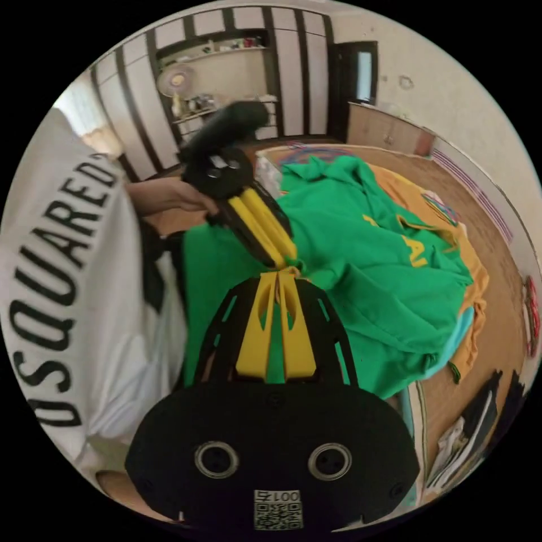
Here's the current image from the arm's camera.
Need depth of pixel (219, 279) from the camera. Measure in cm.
27

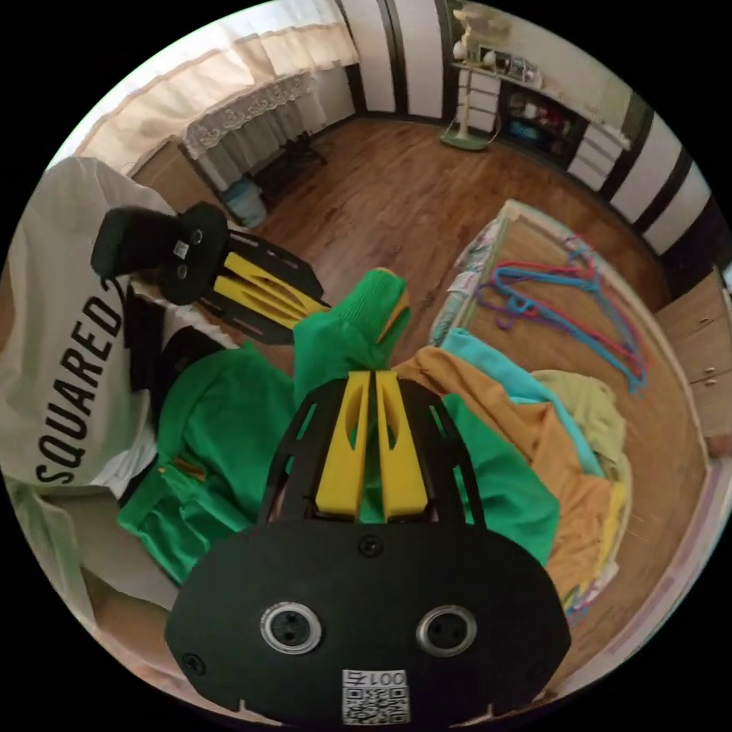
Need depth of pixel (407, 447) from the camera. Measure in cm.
7

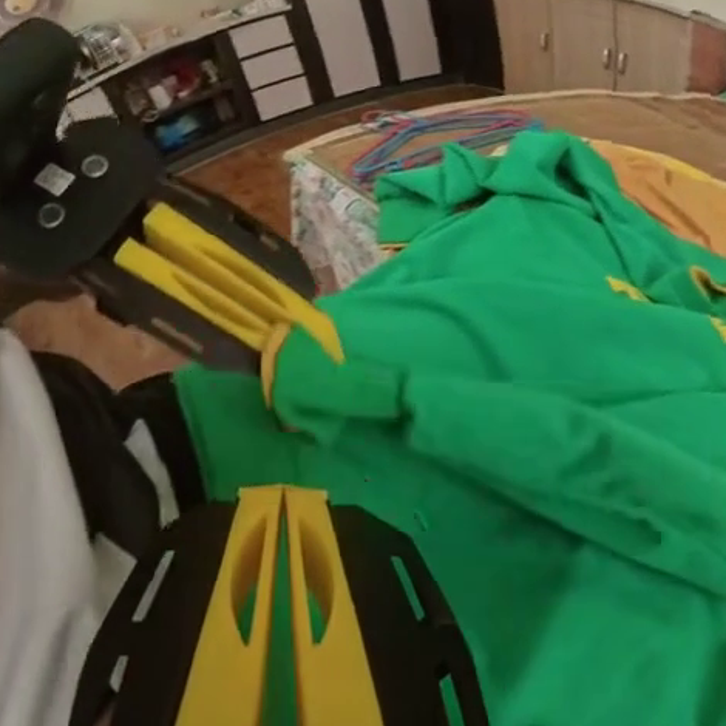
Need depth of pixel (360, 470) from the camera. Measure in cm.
29

